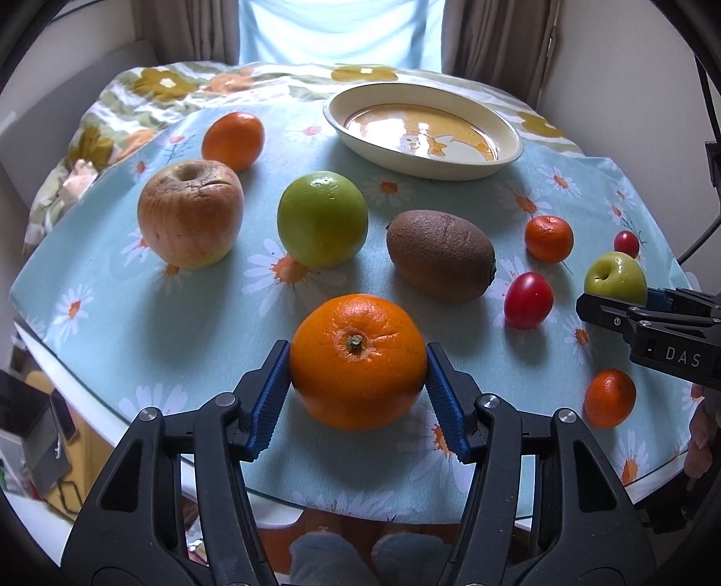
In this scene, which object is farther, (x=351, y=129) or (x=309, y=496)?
(x=351, y=129)

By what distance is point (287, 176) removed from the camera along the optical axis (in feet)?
0.722

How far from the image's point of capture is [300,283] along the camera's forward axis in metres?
0.161

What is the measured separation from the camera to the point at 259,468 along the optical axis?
9.9 centimetres

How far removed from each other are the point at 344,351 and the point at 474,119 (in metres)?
0.316

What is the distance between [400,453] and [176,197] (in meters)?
0.167

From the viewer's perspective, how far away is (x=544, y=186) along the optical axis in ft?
0.768

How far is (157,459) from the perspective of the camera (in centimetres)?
4.5

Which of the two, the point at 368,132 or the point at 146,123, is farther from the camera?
the point at 146,123

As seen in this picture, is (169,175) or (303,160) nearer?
(169,175)

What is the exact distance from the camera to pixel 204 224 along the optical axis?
12.9cm

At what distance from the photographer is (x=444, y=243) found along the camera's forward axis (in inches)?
5.35

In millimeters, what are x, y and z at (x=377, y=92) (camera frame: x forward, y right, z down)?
(285, 23, -223)

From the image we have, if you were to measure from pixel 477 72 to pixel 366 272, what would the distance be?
1496mm

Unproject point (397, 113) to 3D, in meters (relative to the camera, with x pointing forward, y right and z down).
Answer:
(0.285, 0.046, -0.190)

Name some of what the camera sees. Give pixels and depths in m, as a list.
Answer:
- wrinkled apple (189, 214): 0.121 m
- table (134, 315): 0.141 m
- large orange (358, 360): 0.092 m
- kiwi (440, 261): 0.136 m
- round green fruit (322, 219): 0.135 m

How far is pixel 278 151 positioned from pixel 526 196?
9.55 inches

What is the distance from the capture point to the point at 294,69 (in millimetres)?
881
